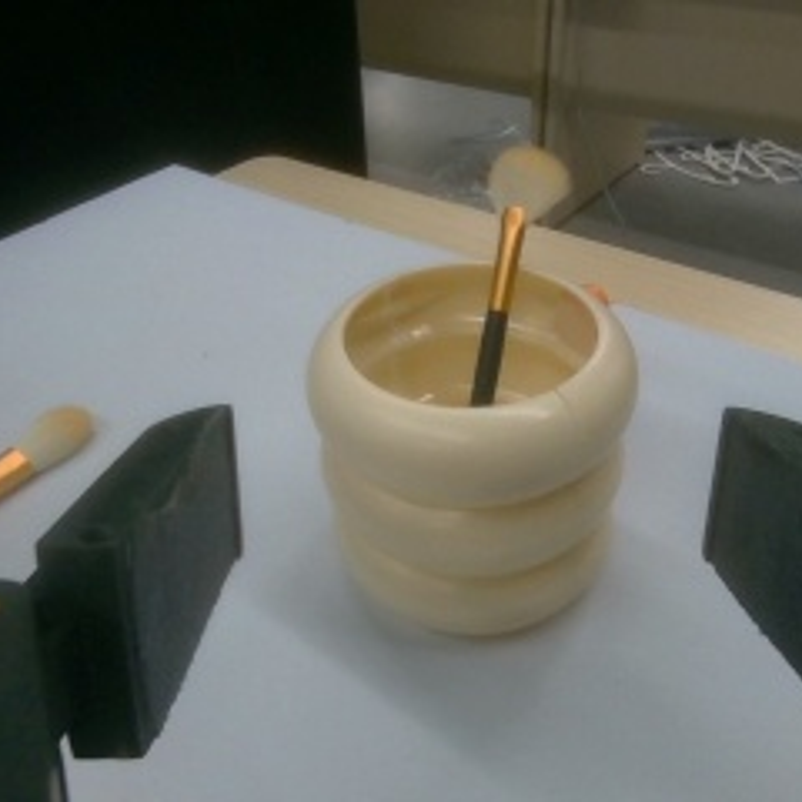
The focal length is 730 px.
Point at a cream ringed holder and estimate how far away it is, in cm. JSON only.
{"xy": [469, 486], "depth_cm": 20.0}
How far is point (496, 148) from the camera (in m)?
2.296
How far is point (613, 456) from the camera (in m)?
0.230
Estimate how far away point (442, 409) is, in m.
0.196
